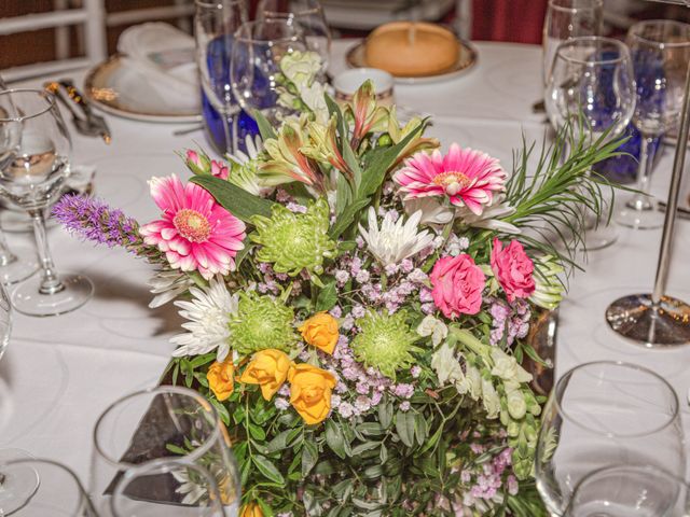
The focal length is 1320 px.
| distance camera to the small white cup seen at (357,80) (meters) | 1.54 |
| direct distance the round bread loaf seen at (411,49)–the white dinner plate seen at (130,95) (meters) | 0.38 |
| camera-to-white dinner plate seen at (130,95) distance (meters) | 1.73 |
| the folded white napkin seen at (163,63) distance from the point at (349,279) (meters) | 0.79 |
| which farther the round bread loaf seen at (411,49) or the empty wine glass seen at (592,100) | round bread loaf |
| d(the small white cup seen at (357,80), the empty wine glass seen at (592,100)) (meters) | 0.28 |
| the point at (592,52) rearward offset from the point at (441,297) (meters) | 0.40 |
